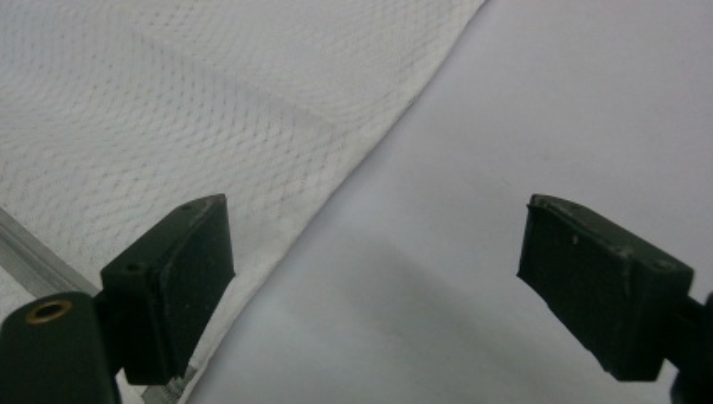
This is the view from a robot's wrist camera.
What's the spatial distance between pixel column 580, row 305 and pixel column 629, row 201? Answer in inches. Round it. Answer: ~4 inches.
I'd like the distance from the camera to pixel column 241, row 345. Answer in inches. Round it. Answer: ~5 inches.
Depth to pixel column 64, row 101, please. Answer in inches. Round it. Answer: ~7 inches.
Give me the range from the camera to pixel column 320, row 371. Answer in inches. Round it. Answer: ~5 inches.
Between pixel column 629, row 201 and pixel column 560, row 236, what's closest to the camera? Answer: Pixel column 560, row 236.
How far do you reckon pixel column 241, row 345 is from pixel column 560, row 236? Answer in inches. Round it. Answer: ~4 inches.
